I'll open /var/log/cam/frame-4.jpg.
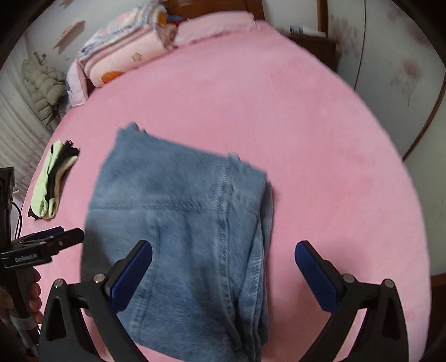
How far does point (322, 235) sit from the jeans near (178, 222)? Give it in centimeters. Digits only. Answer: 17.7
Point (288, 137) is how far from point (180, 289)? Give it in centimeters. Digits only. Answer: 27.4
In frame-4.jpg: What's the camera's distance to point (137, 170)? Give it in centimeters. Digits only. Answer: 21.3
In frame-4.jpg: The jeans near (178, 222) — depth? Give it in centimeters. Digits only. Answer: 19.6
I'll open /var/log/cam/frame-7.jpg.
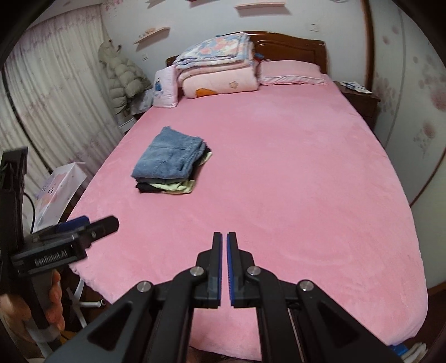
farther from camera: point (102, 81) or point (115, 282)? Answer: point (102, 81)
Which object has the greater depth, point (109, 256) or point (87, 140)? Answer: point (87, 140)
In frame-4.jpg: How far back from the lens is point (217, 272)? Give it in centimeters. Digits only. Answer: 16.9
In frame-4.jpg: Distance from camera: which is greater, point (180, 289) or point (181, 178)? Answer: point (181, 178)
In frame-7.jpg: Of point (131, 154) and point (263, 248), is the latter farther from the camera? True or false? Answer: False
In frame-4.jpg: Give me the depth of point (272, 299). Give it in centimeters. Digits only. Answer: 15.7
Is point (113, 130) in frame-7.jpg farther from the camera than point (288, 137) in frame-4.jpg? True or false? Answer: True
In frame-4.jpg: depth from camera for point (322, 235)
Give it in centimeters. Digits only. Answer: 18.0
